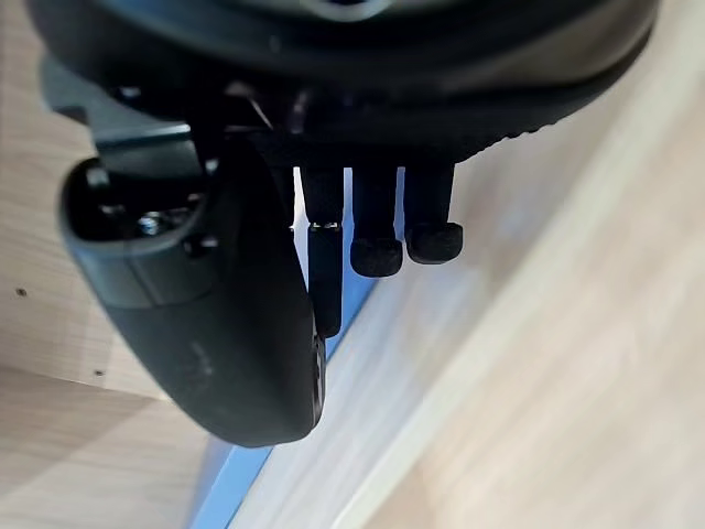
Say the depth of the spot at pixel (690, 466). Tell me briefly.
About 11.2 cm from the camera.
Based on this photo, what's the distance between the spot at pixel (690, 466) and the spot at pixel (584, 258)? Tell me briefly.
Looks like 8.1 cm.
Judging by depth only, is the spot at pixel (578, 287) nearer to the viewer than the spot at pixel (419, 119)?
no
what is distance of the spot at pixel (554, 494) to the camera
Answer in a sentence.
That's 13.5 cm.
